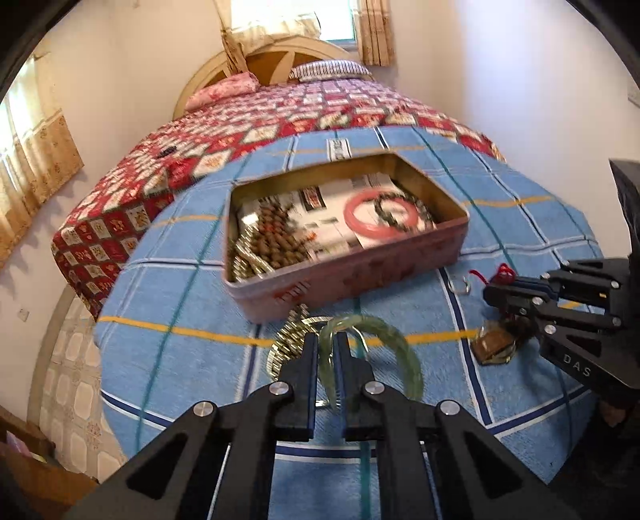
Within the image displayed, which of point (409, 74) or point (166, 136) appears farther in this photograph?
point (409, 74)

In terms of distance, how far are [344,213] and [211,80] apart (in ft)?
7.948

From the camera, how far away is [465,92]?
4.574 ft

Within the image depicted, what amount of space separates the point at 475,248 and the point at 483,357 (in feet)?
0.377

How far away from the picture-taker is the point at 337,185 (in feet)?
0.939

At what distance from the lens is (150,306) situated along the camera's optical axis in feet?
0.639

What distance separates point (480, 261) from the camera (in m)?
0.198

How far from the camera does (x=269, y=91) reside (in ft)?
4.422

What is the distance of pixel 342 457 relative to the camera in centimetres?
11.3

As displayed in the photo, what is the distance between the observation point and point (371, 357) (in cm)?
16.0

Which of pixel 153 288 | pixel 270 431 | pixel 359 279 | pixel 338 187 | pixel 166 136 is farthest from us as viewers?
pixel 166 136

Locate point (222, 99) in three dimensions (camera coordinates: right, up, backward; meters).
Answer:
(-0.773, 1.361, -1.421)

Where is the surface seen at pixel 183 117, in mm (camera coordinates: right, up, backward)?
(-1065, 1210, -1371)

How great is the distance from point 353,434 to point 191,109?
222.7 cm

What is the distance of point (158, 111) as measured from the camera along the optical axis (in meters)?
1.675

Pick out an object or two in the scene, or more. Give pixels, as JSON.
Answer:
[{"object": "green bangle", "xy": [394, 340]}]

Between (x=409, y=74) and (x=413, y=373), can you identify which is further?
(x=409, y=74)

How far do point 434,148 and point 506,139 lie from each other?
156.0 centimetres
